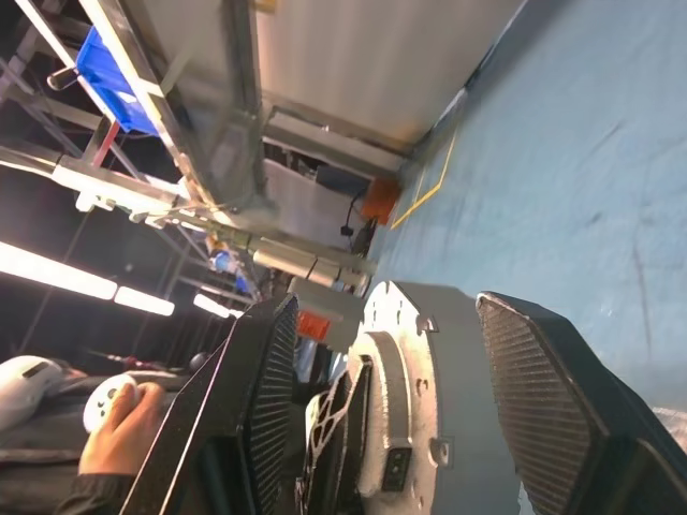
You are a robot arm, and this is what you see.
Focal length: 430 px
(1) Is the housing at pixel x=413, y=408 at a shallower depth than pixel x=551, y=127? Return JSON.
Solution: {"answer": true}
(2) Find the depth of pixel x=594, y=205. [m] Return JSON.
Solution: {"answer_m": 0.295}
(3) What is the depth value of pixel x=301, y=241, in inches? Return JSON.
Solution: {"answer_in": 39.4}
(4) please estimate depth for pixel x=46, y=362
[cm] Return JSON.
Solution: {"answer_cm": 74.2}
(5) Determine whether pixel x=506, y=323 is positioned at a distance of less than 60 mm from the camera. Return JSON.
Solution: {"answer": false}
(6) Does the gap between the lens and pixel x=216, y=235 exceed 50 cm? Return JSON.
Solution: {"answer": true}
